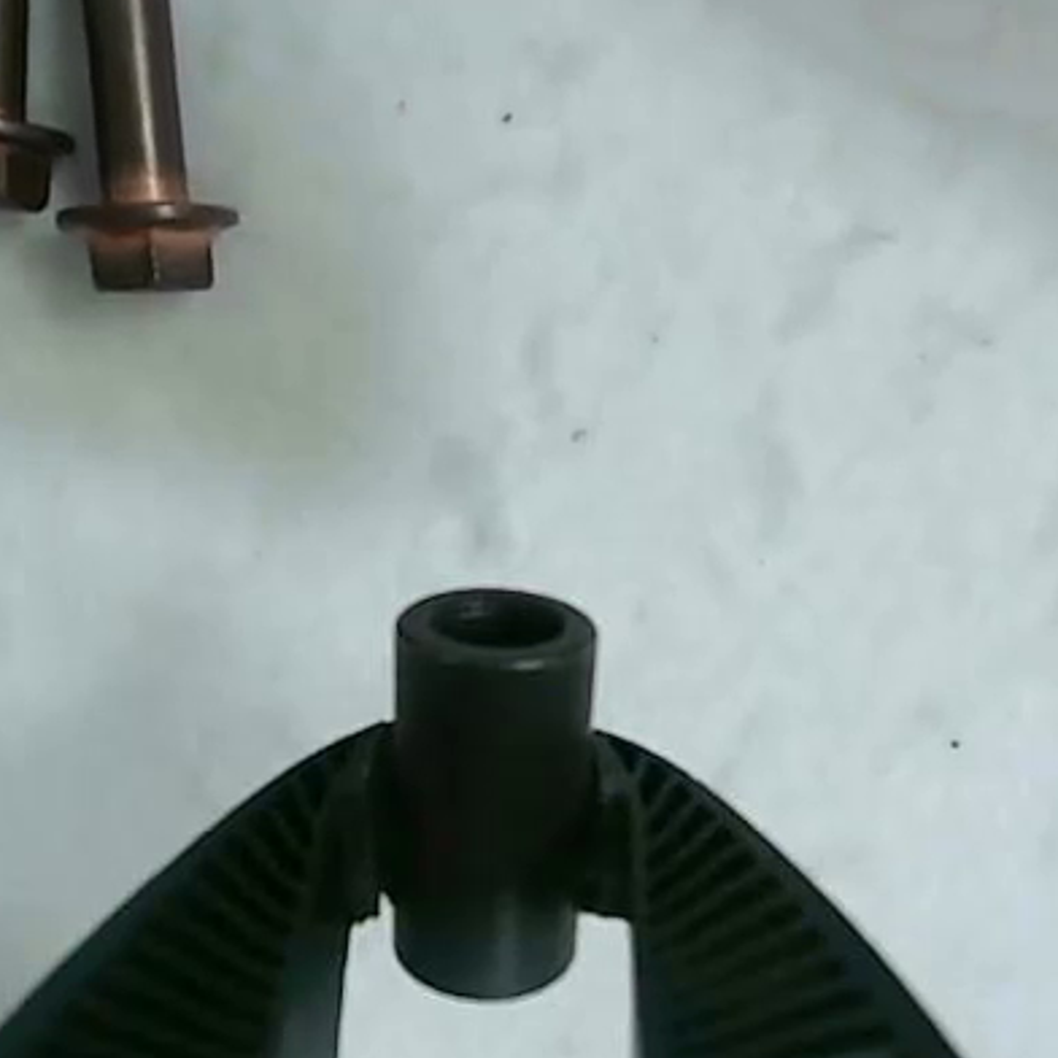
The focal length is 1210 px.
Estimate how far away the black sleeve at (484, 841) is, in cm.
12.2
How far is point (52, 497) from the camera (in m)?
0.161
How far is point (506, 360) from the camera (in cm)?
15.9
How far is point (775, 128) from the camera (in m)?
0.152
